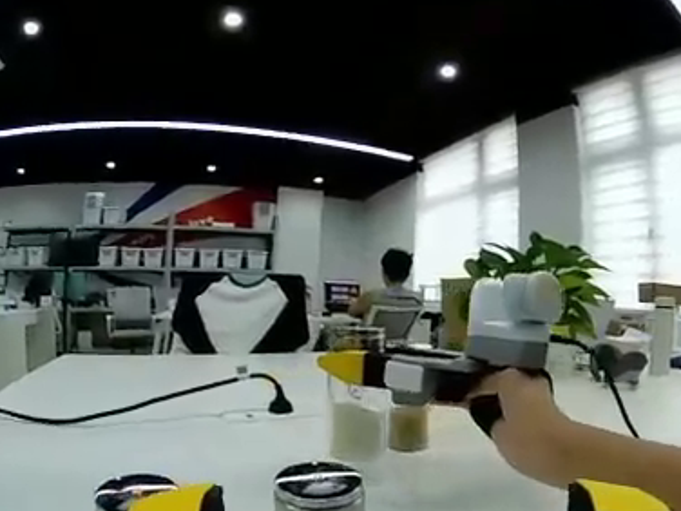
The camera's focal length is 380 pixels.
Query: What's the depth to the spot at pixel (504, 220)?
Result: around 315.1 centimeters
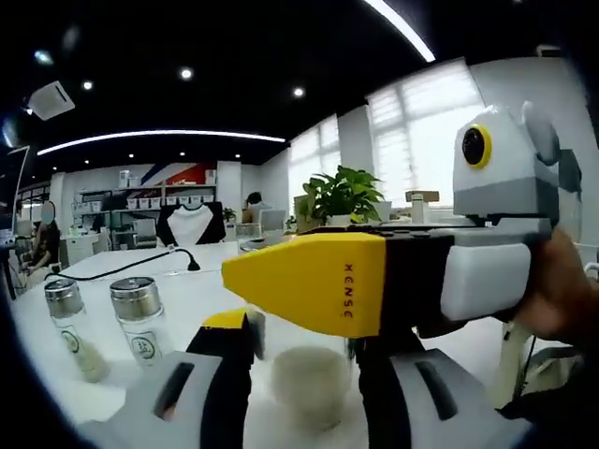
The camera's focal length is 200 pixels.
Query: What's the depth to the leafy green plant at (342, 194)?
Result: around 83.5 centimeters
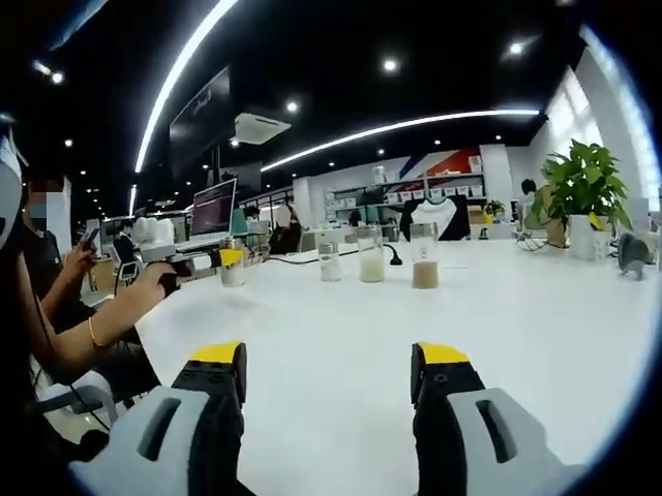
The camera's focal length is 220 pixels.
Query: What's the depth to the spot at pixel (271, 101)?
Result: around 272.3 centimeters
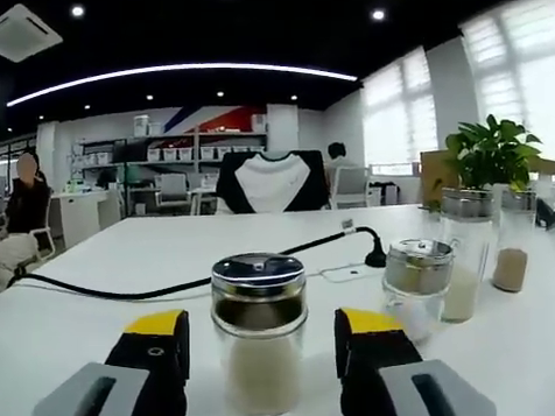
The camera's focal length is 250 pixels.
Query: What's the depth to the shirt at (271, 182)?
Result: around 103.2 centimeters
